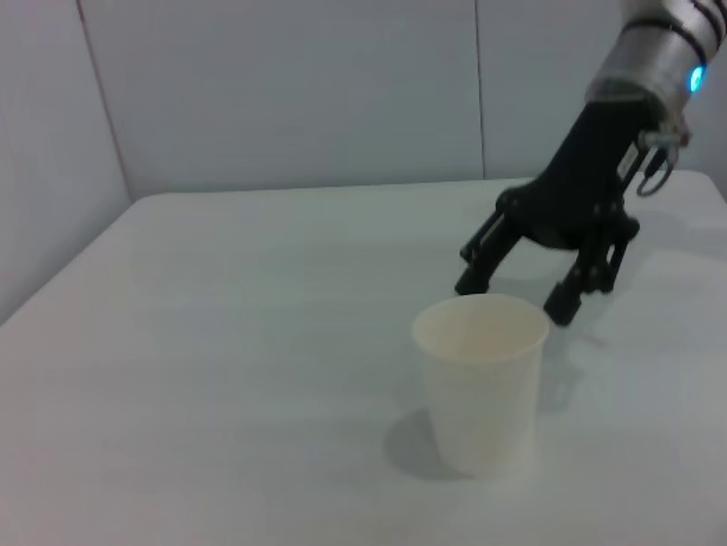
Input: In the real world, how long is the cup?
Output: Roughly 9.7 centimeters.
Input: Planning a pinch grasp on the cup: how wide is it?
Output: That'd be about 5.9 centimeters.
